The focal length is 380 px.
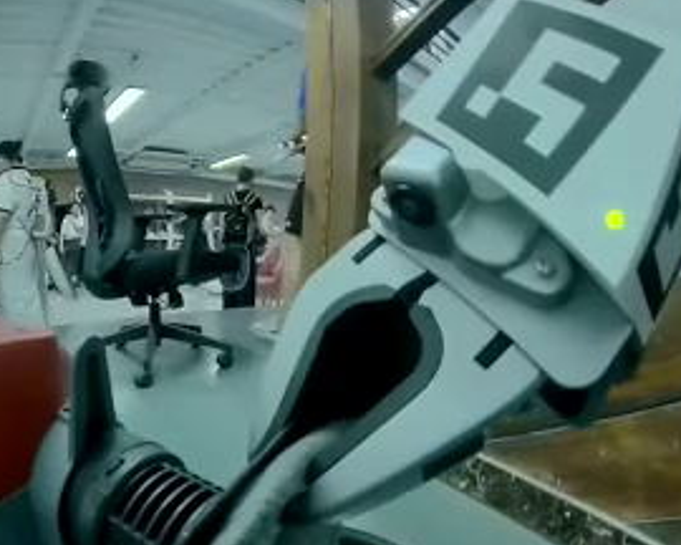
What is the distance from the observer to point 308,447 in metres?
0.13

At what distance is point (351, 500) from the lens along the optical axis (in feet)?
0.37

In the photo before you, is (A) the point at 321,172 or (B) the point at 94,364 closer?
(B) the point at 94,364

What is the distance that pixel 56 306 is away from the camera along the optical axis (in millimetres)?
2097

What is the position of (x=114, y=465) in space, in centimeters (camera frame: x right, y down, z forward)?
(-7.9, 6.8, 10.9)

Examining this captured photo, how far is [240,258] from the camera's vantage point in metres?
1.50

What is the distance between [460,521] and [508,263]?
773mm

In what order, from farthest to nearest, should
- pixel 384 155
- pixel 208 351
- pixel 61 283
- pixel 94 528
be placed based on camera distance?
pixel 61 283
pixel 208 351
pixel 384 155
pixel 94 528

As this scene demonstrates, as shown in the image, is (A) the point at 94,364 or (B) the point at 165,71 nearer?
(A) the point at 94,364

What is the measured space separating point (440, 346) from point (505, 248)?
1.41 inches

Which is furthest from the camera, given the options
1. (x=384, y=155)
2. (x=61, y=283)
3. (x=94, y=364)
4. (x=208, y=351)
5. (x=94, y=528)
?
(x=61, y=283)

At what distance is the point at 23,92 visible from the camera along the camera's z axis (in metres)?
3.34

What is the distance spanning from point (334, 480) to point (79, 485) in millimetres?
95

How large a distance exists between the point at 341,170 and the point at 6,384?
2.811 feet

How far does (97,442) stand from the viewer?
0.383 ft

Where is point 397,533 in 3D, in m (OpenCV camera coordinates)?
(0.137, 0.451, 0.613)

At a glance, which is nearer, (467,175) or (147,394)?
(467,175)

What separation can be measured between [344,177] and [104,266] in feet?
2.71

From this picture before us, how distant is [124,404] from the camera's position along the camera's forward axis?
3.223 feet

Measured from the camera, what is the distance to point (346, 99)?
0.90m

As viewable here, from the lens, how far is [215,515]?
10.1 centimetres

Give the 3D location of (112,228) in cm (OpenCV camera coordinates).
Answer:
(-73.7, -19.3, 117.0)

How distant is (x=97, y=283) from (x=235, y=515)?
1.32 meters
